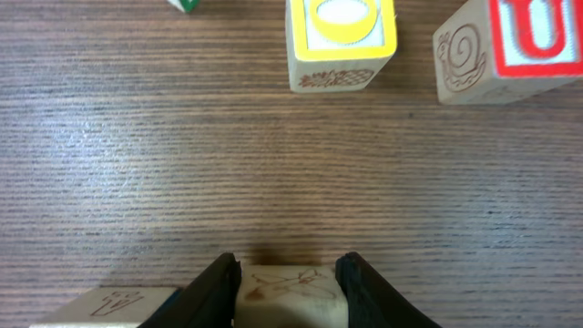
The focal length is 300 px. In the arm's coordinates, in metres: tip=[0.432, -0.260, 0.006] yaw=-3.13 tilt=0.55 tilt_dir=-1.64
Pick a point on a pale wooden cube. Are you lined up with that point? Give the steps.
Pale wooden cube: at (290, 296)
Going straight down, the gripper lands at: (288, 269)
Offset right in the image ≈ -0.001 m
Offset up in the image ≈ -0.004 m
Image right, in the arm's axes = (cos(yaw), sin(yaw)) = (cos(-3.13), sin(-3.13)) = (-1.000, -0.012)
Image up, in the arm's axes = (-sin(yaw), cos(yaw)) = (0.012, -1.000)
Move = offset right · image right + offset up · image up = -0.001 · (-1.000, -0.012) + (-0.004) · (0.012, -1.000) = (0.001, 0.004) m
New position = tip + move = (0.432, -0.260) + (0.001, 0.004) = (0.433, -0.256) m
Distance to move = √(0.001² + 0.004²) = 0.004 m
Lined up (within 0.02 m)? 0.004 < 0.02, so yes
